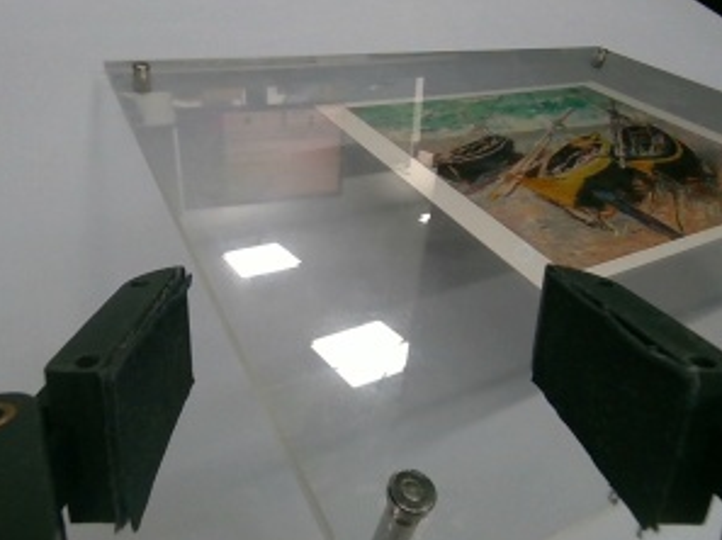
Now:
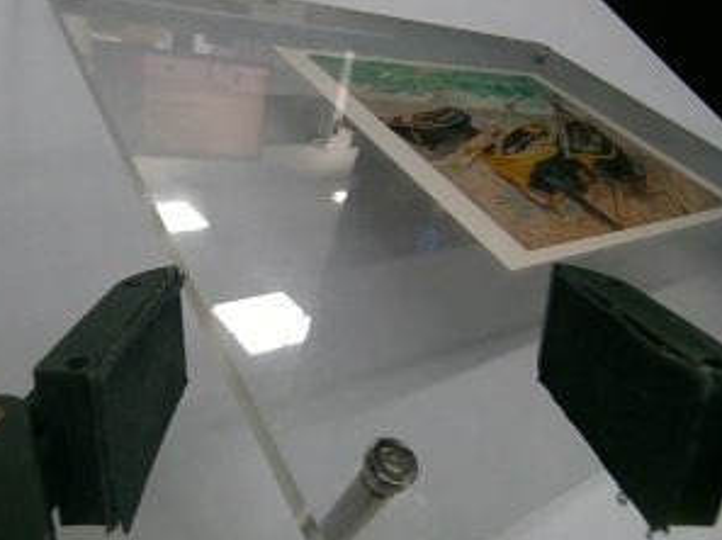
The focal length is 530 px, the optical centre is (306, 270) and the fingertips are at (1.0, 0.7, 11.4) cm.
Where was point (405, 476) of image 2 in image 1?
[423, 503]
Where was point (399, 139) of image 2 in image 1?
[437, 178]
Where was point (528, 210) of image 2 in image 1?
[573, 231]
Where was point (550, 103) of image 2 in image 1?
[605, 111]
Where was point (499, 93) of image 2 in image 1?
[548, 110]
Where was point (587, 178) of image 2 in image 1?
[643, 187]
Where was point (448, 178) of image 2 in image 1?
[486, 210]
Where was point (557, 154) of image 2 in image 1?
[610, 165]
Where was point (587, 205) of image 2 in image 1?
[641, 216]
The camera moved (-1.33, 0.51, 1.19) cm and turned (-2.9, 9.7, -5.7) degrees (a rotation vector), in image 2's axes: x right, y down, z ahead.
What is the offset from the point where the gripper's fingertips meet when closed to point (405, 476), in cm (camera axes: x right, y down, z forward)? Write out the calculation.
Same point in image 1: (423, 503)
Lens distortion: small
Corrected for the turn = (423, 503) rotated by (2.9, -9.7, 5.7) degrees = (309, 473)
Shift in x = 309 - 405 = -96 px
Pixels from centre = 309 - 306 = 3 px
Depth = (focal length × move right - pixels from centre × move ahead) / shift = (530 × (-1.33) - 3 × 1.19) / (-96) = (-704.9 - 3.57) / (-96) = -708.47 / (-96) = 7.4 cm
Right of the camera = (x - centre x) × depth / focal length = (405 - 306) × 7.4 / 530 = 1.4 cm
Down from the camera = (y - centre y) × depth / focal length = (476 - 270) × 7.4 / 530 = 2.9 cm
Offset = (right, down, depth) - fingertips = (1.4, 2.9, 7.4) - (1.0, 0.7, 11.4) = (0.4, 2.2, -4.0) cm
If I closed now, would that point be between the fingertips? maybe
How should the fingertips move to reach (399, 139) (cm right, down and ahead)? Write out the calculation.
Same point in image 1: (437, 178)
Lens distortion: small
Corrected for the turn = (437, 178) rotated by (2.9, -9.7, 5.7) degrees = (355, 162)
Shift in x = 355 - 399 = -44 px
Pixels from centre = 355 - 306 = 49 px
Depth = (focal length × move right - pixels from centre × move ahead) / shift = (530 × (-1.33) - 49 × 1.19) / (-44) = (-704.9 - 58.31) / (-44) = -763.21 / (-44) = 17.3 cm
Right of the camera = (x - centre x) × depth / focal length = (399 - 306) × 17.3 / 530 = 3.0 cm
Down from the camera = (y - centre y) × depth / focal length = (139 - 270) × 17.3 / 530 = -4.3 cm
Offset = (right, down, depth) - fingertips = (3.0, -4.3, 17.3) - (1.0, 0.7, 11.4) = (2.0, -5.0, 5.9) cm
If I closed now, would that point be between the fingertips? no
